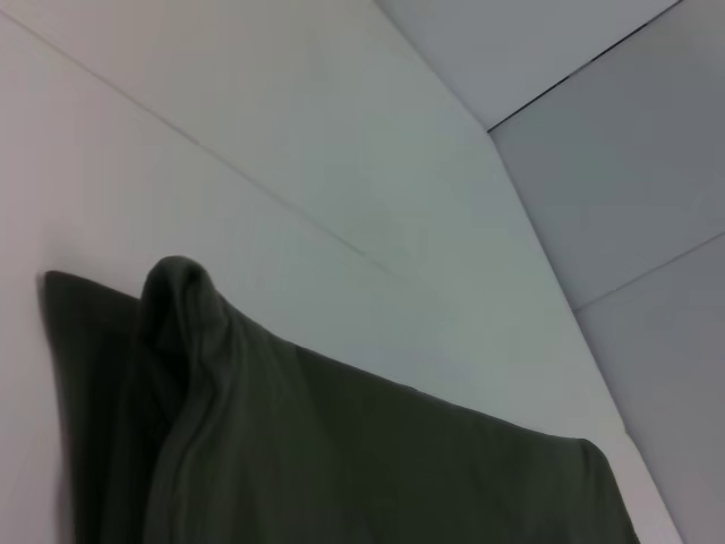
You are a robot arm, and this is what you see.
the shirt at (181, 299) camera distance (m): 0.27
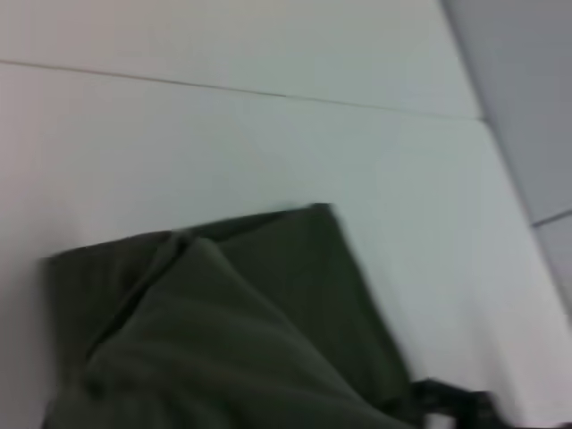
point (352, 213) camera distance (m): 0.54
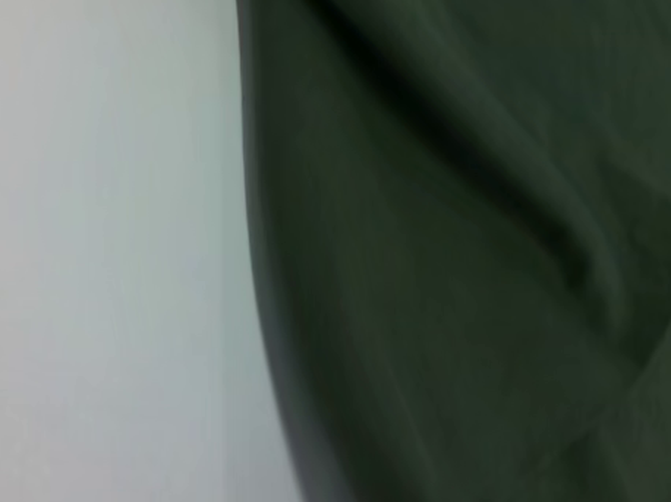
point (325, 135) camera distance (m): 0.21
